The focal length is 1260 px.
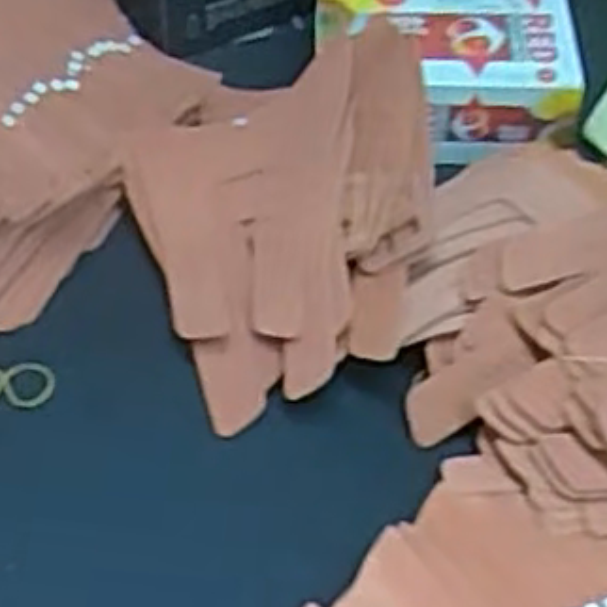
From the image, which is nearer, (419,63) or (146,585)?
(146,585)

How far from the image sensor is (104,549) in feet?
2.060

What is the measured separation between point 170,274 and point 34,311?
0.079 metres

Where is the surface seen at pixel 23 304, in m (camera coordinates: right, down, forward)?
(-0.154, 0.000, 0.695)

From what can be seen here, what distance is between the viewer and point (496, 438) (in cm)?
62.1

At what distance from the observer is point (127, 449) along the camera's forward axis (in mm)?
657

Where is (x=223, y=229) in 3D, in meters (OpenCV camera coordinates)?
(-0.045, -0.041, 0.702)

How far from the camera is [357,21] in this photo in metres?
0.767

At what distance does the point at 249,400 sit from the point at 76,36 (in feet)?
0.880

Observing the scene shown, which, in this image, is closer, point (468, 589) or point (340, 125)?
point (468, 589)

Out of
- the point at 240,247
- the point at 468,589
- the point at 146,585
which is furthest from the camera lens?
the point at 240,247

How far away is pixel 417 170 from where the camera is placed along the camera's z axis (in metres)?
0.713

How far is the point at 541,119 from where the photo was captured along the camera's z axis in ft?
2.481

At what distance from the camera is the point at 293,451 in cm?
65.2

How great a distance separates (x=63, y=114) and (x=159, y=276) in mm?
121

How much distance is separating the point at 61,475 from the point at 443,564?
20.6 cm

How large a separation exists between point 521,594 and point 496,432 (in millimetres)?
96

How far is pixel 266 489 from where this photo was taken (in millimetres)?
644

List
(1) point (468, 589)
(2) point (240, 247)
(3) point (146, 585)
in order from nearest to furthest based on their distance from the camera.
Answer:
(1) point (468, 589) < (3) point (146, 585) < (2) point (240, 247)

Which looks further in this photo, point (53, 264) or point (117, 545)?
point (53, 264)

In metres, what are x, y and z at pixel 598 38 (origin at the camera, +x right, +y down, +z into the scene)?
(0.199, -0.179, 0.847)

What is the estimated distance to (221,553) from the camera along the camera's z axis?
0.623 metres

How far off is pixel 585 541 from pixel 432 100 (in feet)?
0.920
